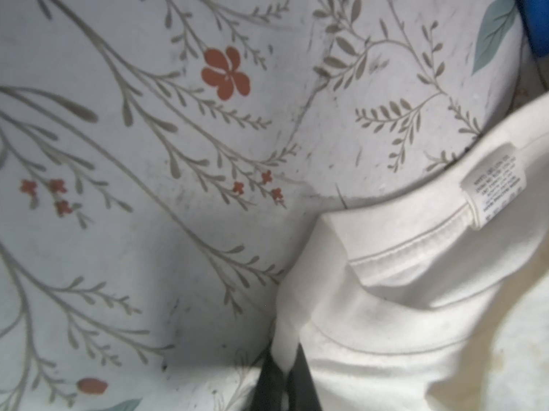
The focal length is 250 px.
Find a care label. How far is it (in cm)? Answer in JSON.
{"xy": [495, 182], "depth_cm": 10.6}
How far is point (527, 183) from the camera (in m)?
0.11
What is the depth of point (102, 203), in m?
0.07
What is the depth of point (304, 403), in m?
0.07
